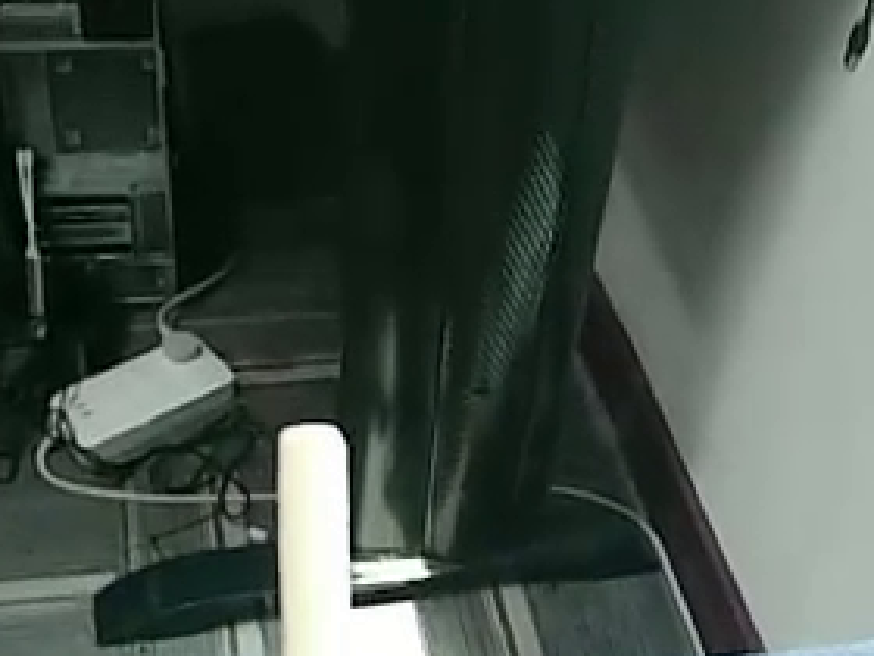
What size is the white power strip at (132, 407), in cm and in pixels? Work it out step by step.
True span ~ 15.8 cm
Edge pixels: (68, 436), (226, 366)
Span in the image = sqrt((226 - 68)**2 + (436 - 366)**2) = 173 px
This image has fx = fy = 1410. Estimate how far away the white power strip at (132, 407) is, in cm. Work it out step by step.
Distance from the camera = focal length * true span / span in the image = 1410 * 15.8 / 173 = 128.8 cm
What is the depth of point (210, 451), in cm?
130.4
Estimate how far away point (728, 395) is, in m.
1.199
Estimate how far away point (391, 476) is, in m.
1.170
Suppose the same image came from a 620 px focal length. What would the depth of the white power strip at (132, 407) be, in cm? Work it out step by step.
Distance from the camera = focal length * true span / span in the image = 620 * 15.8 / 173 = 56.6 cm
